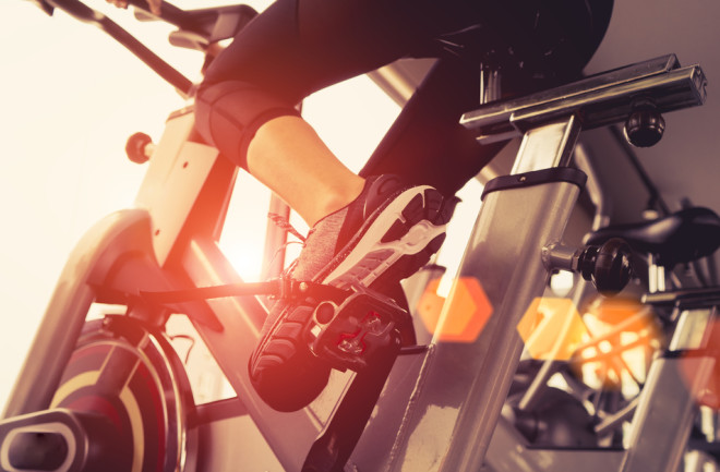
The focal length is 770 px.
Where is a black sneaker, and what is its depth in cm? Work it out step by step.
Location: (347, 263)
Opposite edges: (258, 391), (419, 186)
Span in pixels = √((419 - 258)² + (391 - 186)²) = 261 px
Physical span ≈ 27.0 cm
Distance = focal length · physical span / span in pixels = 770 · 27.0 / 261 = 79.7 cm
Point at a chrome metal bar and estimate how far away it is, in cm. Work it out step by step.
Location: (591, 99)
Opposite edges: (465, 125), (703, 77)
Span in pixels = √((703 - 465)² + (125 - 77)²) = 243 px
Physical span ≈ 25.1 cm
Distance = focal length · physical span / span in pixels = 770 · 25.1 / 243 = 79.5 cm
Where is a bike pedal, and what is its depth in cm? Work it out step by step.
Location: (355, 328)
Opposite edges: (311, 350), (399, 306)
Span in pixels = √((399 - 311)² + (350 - 306)²) = 98 px
Physical span ≈ 9.7 cm
Distance = focal length · physical span / span in pixels = 770 · 9.7 / 98 = 76.2 cm
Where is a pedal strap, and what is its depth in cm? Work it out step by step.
Location: (251, 290)
Opposite edges: (140, 294), (347, 290)
Span in pixels = √((347 - 140)² + (294 - 290)²) = 207 px
Physical span ≈ 21.6 cm
Distance = focal length · physical span / span in pixels = 770 · 21.6 / 207 = 80.3 cm
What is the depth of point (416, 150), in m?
1.159
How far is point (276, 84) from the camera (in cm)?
97.4
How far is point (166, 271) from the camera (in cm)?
116.9
